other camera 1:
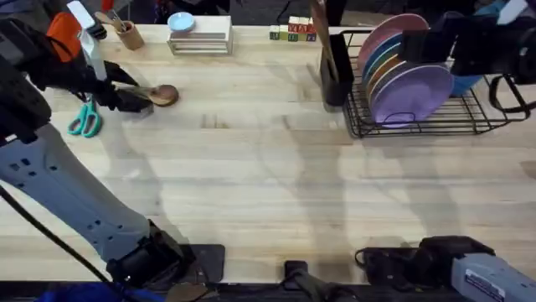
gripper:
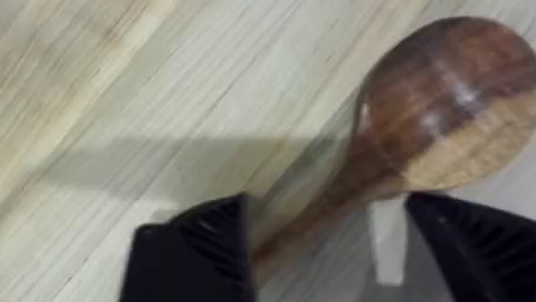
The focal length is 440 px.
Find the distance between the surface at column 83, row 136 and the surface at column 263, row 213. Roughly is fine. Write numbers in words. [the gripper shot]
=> Ninety-six millimetres.
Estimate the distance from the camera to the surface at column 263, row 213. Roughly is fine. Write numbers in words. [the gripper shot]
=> Two hundred seven millimetres.
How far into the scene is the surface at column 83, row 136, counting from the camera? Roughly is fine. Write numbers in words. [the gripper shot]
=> Two hundred nine millimetres.
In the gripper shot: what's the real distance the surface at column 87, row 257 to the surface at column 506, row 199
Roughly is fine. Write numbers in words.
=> Two hundred millimetres.
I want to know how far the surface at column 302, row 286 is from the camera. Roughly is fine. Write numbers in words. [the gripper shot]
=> Two hundred four millimetres.
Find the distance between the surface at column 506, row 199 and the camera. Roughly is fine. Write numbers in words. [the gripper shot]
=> Two hundred eleven millimetres.
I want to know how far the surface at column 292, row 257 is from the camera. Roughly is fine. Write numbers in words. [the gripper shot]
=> Two hundred five millimetres.
